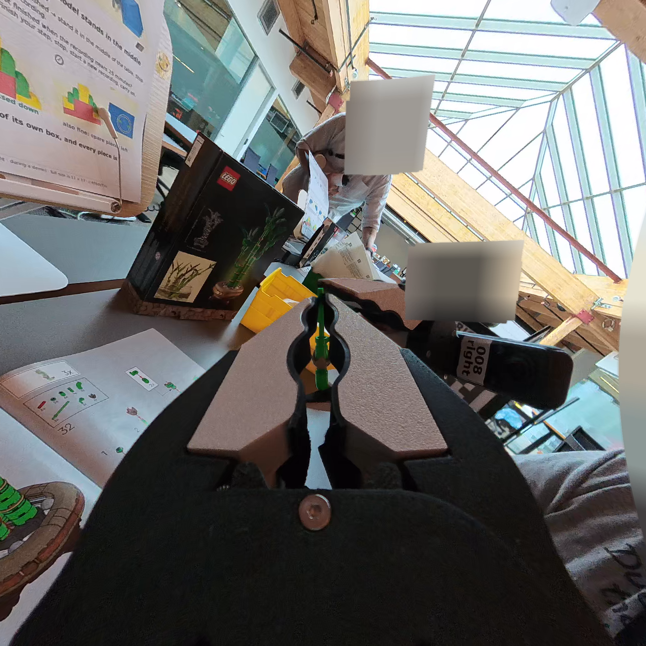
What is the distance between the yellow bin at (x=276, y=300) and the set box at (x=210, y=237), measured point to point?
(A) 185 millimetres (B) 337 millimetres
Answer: A
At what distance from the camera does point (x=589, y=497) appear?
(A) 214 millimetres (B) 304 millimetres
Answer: B
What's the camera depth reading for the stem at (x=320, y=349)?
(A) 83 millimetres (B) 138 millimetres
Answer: B
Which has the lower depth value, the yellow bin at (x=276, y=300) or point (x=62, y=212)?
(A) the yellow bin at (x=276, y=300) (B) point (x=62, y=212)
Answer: A
